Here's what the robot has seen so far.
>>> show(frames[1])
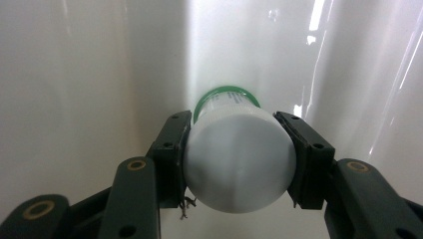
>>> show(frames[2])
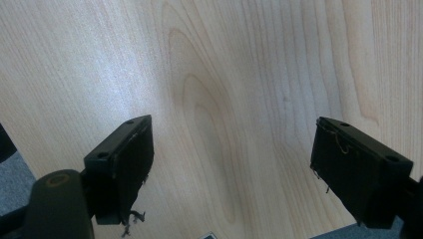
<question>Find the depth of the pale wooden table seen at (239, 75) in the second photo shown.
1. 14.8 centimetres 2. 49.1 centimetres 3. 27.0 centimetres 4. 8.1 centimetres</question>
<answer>1.</answer>
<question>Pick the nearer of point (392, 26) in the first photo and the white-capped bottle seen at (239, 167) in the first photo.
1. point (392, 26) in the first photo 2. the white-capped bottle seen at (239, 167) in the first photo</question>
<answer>2.</answer>
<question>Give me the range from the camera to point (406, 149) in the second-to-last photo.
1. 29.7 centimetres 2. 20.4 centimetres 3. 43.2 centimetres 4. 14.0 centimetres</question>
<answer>4.</answer>
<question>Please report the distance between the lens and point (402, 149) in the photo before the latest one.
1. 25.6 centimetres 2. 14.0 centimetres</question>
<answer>2.</answer>
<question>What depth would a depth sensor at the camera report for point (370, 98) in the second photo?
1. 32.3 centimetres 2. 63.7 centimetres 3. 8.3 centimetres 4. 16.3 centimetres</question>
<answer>4.</answer>
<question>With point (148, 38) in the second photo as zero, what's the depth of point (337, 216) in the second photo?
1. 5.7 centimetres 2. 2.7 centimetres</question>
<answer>1.</answer>
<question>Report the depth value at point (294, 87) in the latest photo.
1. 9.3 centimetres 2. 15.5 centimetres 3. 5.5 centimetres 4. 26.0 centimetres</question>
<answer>2.</answer>
